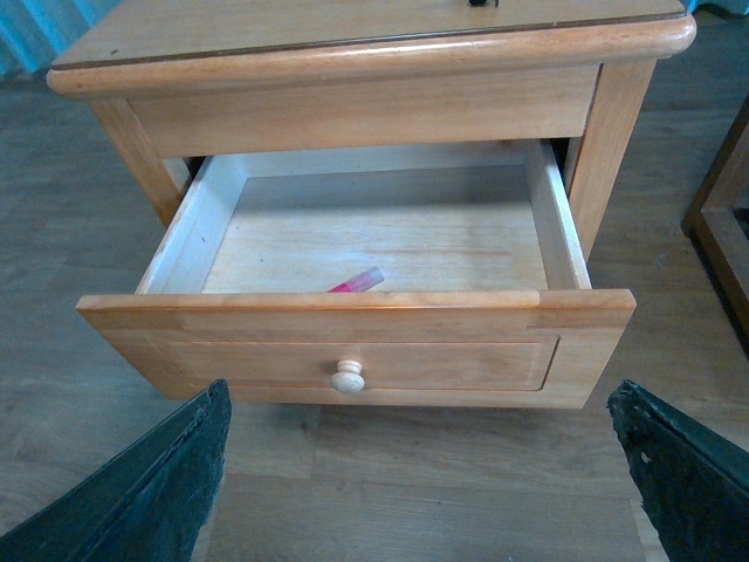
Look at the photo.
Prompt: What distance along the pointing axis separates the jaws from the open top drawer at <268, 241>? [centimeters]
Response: About 38.7 cm, forward only.

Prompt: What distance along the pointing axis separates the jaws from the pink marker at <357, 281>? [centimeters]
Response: About 32.0 cm, forward only.

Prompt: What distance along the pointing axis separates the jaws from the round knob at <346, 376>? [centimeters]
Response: About 18.3 cm, forward only.

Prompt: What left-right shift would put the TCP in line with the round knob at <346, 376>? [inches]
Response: It's 1.1 in to the left.

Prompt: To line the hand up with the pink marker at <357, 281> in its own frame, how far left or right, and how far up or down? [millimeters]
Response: The sideways and vertical offset from the gripper's axis to the pink marker at <357, 281> is 27 mm to the left and 153 mm down.

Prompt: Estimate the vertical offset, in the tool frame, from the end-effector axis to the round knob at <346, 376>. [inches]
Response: For the arm to point straight at the round knob at <346, 376>, its up/down shift in the gripper's own frame is 6.1 in down.

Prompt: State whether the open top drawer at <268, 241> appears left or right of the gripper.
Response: Left for the open top drawer at <268, 241>.

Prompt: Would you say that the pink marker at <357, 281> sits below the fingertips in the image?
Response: No.

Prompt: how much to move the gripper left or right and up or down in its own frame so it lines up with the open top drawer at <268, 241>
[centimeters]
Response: It's 12.6 cm to the left and 14.2 cm down in the gripper's frame.

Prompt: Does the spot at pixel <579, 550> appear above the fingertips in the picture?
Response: No.

